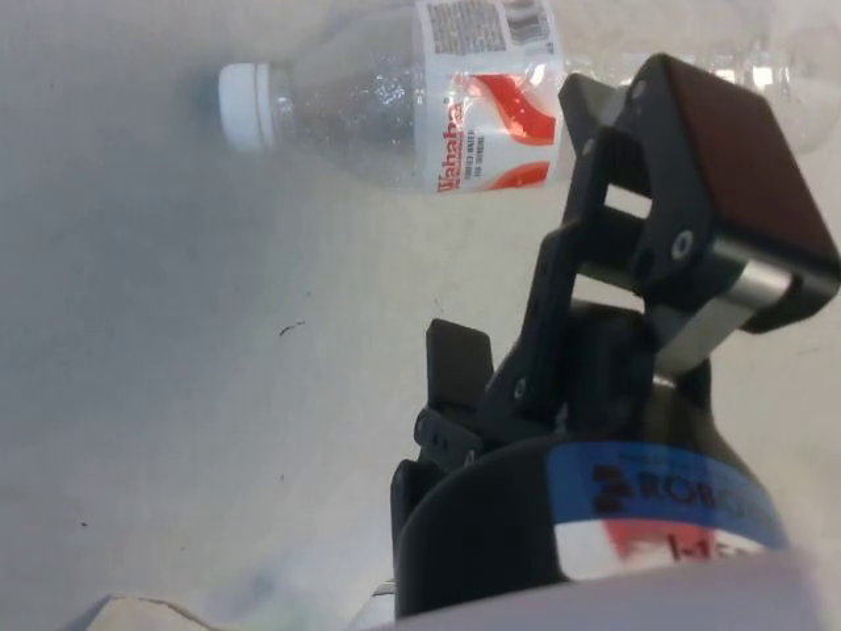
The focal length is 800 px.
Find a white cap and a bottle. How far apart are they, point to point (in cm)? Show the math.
White cap: at (243, 82), depth ≈ 28.8 cm
Bottle: at (430, 95), depth ≈ 27.4 cm
Difference across the image ≈ 6.7 cm
Depth difference = 28.8 - 27.4 = 1.4 cm
Straight-line distance = √(difference across the image² + depth difference²) = √(6.7² + 1.4²) = 6.8 cm
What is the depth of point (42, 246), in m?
0.37
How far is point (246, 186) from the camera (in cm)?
35.9
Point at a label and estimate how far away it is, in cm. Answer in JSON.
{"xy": [489, 128], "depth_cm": 28.1}
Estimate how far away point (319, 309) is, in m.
0.41
